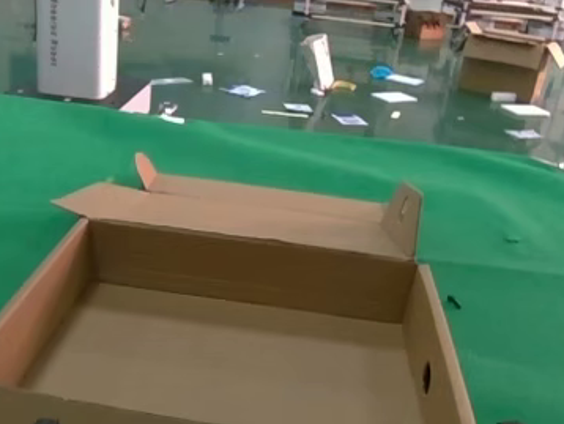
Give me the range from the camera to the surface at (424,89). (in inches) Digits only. 169.0
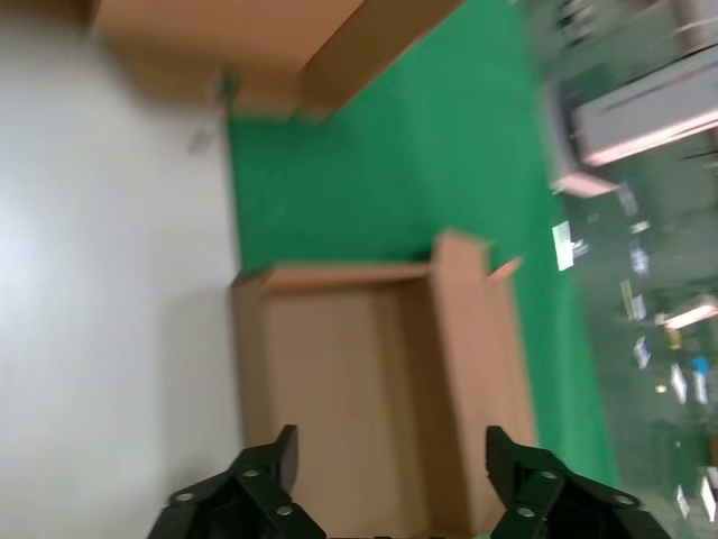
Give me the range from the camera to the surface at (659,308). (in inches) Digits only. 129.7
